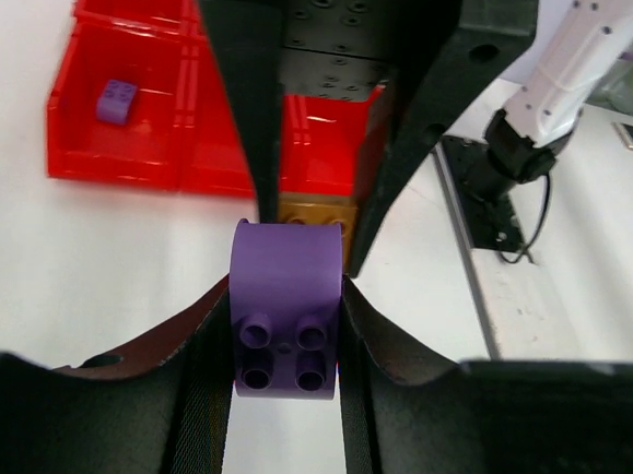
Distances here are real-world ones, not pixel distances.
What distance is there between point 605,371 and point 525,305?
21.91 inches

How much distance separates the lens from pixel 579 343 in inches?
21.42

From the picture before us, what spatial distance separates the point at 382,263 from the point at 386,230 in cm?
5.0

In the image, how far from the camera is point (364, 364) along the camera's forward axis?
7.8 cm

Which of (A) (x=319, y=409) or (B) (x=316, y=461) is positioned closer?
(B) (x=316, y=461)

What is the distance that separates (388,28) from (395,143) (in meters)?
0.035

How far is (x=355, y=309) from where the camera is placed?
110mm

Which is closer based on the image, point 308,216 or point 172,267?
point 308,216

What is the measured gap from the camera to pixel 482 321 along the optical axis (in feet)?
1.665

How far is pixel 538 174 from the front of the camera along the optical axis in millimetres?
524

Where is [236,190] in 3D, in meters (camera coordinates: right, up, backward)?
(-0.085, 0.049, -0.450)

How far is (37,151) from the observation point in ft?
1.408

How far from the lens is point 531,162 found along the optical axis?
0.513m

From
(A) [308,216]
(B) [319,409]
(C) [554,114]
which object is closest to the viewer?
(A) [308,216]

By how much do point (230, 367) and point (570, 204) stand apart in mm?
723

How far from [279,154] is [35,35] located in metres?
0.545

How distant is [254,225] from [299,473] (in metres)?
0.300

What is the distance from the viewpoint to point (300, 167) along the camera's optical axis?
45.7cm

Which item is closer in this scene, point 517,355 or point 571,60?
point 571,60

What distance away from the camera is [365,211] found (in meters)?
0.165

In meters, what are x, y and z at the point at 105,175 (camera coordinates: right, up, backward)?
(-0.205, 0.060, -0.407)

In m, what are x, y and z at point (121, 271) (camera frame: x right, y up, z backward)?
(-0.182, -0.032, -0.394)

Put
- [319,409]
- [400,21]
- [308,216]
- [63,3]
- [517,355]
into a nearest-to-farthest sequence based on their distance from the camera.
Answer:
1. [400,21]
2. [308,216]
3. [319,409]
4. [517,355]
5. [63,3]
